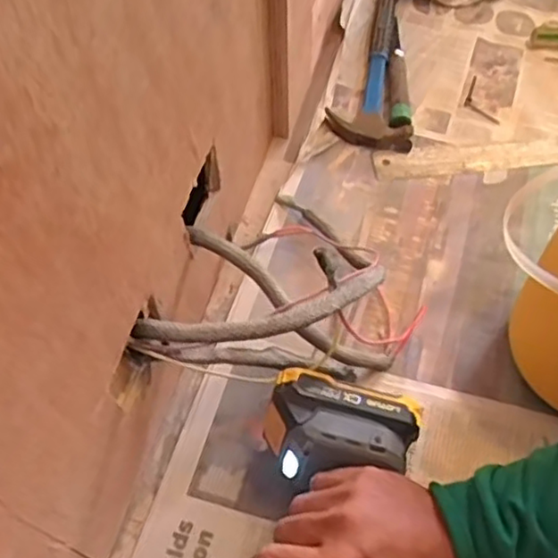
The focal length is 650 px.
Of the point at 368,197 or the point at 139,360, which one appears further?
the point at 368,197

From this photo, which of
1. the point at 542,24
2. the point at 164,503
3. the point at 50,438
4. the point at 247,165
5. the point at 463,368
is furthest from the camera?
the point at 542,24

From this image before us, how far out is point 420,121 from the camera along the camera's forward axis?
747 mm

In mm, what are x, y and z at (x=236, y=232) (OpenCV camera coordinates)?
(-43, -48, 671)

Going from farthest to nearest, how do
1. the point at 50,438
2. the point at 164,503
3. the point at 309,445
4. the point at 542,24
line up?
the point at 542,24 → the point at 164,503 → the point at 309,445 → the point at 50,438

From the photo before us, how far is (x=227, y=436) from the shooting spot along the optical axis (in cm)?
56.8

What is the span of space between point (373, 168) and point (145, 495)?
15.89 inches

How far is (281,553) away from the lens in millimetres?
411

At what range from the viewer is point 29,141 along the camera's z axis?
0.288 meters

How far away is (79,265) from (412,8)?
0.653 meters

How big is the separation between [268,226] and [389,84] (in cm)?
24.2

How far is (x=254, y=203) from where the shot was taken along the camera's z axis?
0.701 metres

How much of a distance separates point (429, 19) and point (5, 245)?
69.8cm

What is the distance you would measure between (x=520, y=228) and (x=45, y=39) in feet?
1.700

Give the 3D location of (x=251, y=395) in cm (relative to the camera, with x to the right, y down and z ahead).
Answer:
(-2.3, 10.2, 58.5)

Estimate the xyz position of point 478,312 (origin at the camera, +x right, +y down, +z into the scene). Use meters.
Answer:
(0.195, 0.032, 0.625)

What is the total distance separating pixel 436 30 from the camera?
81.3cm

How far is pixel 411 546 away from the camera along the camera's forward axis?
406 millimetres

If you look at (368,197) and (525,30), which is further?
(525,30)

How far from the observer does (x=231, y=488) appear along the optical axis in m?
0.546

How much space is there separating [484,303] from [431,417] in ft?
0.438

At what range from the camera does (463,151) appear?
72.0cm
